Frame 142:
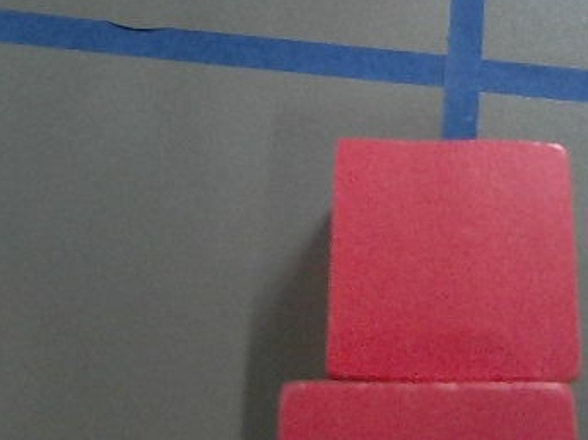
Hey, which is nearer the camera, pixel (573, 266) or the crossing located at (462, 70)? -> Pixel (573, 266).
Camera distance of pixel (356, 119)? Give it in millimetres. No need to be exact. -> Roughly 221 millimetres.
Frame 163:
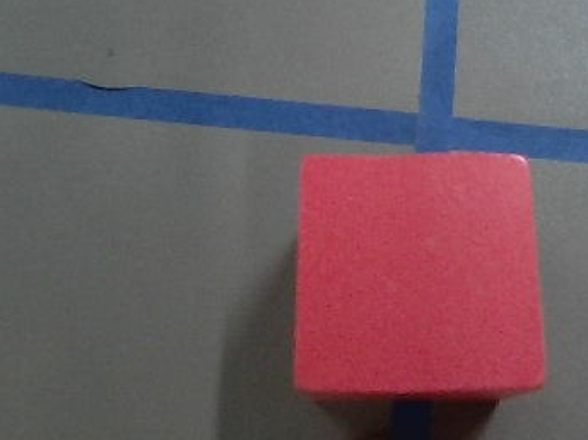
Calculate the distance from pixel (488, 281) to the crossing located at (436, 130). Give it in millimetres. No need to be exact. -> Roughly 73 millimetres.
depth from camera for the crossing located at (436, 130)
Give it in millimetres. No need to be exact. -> Roughly 223 millimetres.
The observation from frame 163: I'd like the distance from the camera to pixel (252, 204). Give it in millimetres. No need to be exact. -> Roughly 222 millimetres.
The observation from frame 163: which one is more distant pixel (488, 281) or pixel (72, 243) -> Pixel (72, 243).
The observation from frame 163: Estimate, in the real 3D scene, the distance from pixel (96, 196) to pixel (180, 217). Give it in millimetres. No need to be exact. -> Roughly 25 millimetres.
